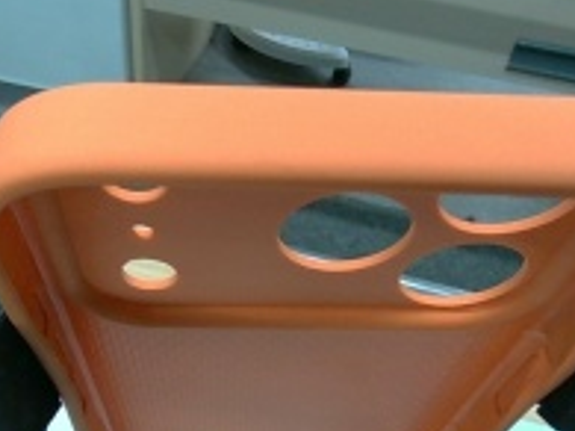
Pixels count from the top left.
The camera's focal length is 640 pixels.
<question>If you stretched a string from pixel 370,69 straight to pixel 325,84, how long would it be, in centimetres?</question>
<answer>The distance is about 15.4 centimetres.</answer>
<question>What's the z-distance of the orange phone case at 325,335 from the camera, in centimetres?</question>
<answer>It's roughly 8.5 centimetres from the lens.</answer>
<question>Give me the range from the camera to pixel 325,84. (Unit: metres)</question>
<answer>That's 1.844 metres.</answer>
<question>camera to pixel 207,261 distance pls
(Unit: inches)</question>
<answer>Close to 2.9 inches.</answer>
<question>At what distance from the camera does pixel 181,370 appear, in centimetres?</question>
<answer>Roughly 9.2 centimetres from the viewpoint.</answer>
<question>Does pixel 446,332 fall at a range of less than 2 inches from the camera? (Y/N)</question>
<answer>N</answer>
